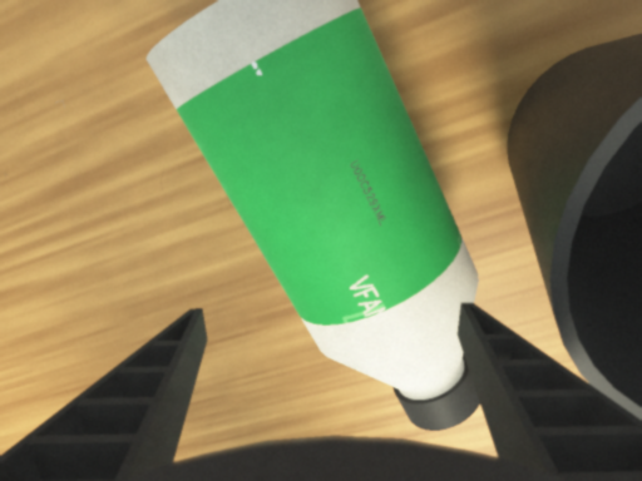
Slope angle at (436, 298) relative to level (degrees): 35
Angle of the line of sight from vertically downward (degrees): 25
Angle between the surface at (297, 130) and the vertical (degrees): 79
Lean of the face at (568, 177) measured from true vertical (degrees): 8
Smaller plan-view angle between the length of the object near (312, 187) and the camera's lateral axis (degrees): 63
